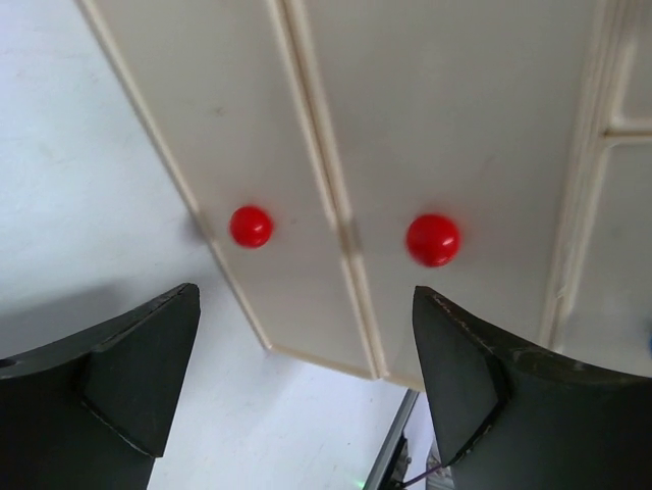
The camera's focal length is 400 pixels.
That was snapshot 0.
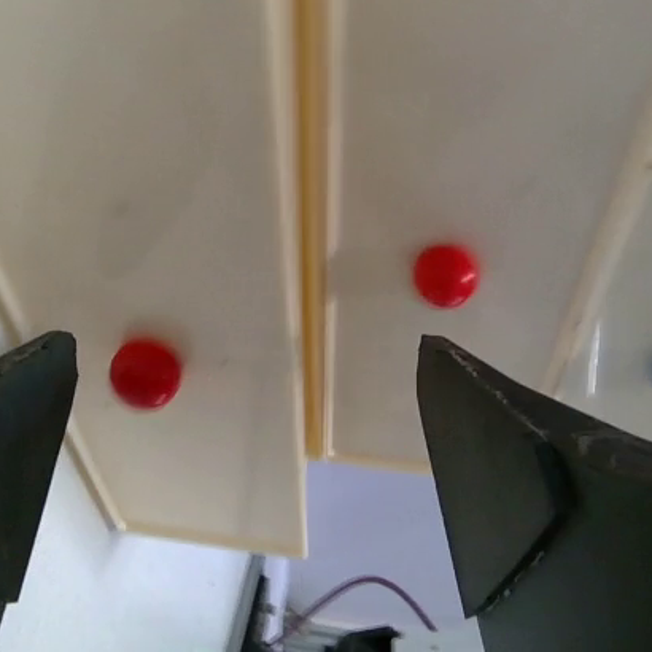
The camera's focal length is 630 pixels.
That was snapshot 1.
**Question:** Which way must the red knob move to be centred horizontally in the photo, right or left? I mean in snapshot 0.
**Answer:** left

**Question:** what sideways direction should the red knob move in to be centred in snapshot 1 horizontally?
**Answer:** right

